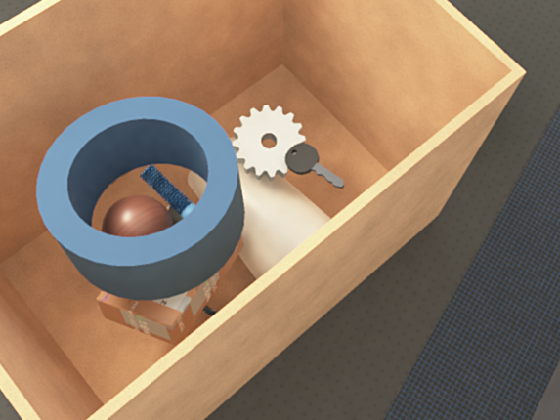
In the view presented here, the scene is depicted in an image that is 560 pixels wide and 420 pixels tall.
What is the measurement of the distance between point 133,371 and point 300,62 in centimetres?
28.4

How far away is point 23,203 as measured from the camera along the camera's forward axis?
511 mm

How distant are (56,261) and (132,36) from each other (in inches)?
7.92

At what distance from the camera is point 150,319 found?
0.441 meters

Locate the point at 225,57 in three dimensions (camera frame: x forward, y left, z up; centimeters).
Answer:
(54.6, 4.3, 12.0)

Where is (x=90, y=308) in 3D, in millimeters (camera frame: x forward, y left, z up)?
(541, 144, -75)

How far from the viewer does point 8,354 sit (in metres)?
0.343

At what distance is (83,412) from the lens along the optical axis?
0.412m

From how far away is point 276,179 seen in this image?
0.514 metres

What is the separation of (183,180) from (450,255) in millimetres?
229

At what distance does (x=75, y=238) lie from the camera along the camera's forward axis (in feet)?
1.203

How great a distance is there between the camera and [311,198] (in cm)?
57.6

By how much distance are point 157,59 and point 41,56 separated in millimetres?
97

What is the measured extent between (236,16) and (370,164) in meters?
0.169

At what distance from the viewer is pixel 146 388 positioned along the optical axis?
1.018 feet

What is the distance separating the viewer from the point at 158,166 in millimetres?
585

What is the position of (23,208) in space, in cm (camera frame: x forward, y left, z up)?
(51.6, 18.5, 0.1)
